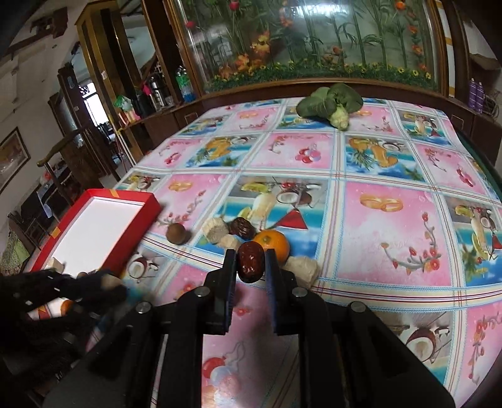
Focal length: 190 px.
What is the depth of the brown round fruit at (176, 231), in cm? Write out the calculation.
True size ≈ 2.4 cm
Edge pixels: (176, 222), (176, 244)
Size in the image = 244 - 222 = 22 px
Distance from the camera = focal length × true size / size in the image = 190 × 2.4 / 22 = 20.7 cm
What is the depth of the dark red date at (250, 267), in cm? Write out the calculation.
True size ≈ 2.7 cm
Edge pixels: (250, 241), (251, 283)
Size in the image = √((251 - 250)² + (283 - 241)²) = 42 px
Distance from the camera = focal length × true size / size in the image = 190 × 2.7 / 42 = 12.2 cm
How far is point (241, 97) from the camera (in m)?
1.193
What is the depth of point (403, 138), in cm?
26.1
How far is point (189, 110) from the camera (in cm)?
133.9
